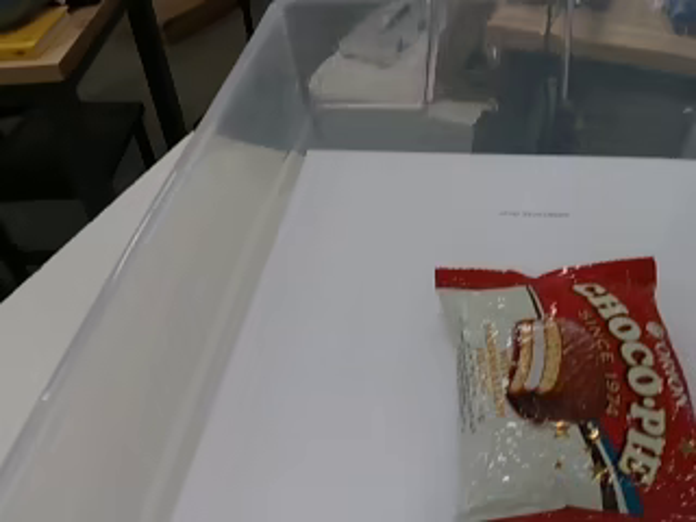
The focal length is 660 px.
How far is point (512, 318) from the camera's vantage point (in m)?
0.260

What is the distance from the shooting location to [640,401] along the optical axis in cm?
23.1

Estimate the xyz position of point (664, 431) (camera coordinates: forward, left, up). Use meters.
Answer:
(0.223, -0.105, -0.057)

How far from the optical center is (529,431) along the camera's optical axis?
0.741 feet

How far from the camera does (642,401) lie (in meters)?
0.231

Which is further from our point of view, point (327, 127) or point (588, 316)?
point (327, 127)

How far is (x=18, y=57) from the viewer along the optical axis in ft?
3.022

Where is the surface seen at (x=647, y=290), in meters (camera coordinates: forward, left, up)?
(0.271, -0.120, -0.012)

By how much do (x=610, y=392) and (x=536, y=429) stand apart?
3.1 centimetres

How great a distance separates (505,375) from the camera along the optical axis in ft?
0.794

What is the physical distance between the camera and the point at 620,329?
0.826 ft

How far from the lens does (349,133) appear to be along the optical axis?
0.433 m

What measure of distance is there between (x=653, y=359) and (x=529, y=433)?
5.7cm

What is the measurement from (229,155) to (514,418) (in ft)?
0.624

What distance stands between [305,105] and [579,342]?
25.7 centimetres

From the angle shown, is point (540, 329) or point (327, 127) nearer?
point (540, 329)

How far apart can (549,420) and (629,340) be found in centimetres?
4.9

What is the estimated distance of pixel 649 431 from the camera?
0.731 feet

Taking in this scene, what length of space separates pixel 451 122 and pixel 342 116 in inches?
2.79

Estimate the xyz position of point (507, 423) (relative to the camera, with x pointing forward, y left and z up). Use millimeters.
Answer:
(230, -54, -56)
